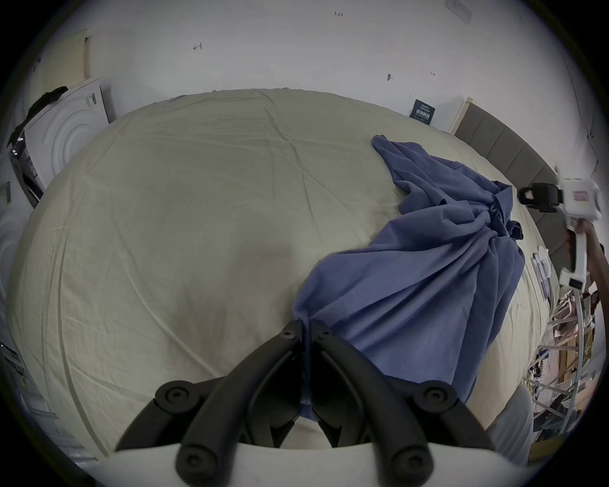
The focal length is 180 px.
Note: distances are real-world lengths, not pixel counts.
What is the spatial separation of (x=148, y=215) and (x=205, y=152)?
12.1 cm

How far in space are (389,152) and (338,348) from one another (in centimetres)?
30.7

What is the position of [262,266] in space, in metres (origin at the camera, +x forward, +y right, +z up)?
(0.132, -0.032, -0.016)

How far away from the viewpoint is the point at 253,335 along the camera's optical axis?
0.104m

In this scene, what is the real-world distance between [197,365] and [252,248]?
9.6 centimetres

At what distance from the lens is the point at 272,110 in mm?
342

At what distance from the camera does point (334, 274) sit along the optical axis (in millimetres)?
134

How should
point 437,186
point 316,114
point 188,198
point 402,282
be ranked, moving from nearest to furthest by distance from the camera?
point 402,282 → point 188,198 → point 437,186 → point 316,114

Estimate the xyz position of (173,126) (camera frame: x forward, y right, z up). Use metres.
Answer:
(0.267, -0.282, 0.254)

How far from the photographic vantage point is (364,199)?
192 mm

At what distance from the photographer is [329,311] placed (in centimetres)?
11.6

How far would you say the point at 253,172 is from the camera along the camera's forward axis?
0.191m

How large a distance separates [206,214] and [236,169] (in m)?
0.073

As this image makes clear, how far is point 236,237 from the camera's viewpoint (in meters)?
0.143

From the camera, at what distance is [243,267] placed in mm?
130

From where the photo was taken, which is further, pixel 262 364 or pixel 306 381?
pixel 306 381

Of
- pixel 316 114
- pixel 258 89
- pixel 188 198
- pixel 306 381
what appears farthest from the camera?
pixel 258 89

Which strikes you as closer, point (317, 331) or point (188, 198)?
point (317, 331)

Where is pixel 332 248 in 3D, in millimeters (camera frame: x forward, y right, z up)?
(150, 24, -4)

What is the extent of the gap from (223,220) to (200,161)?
0.381ft

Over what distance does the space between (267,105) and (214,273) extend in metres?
0.455

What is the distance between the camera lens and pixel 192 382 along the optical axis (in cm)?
7.8
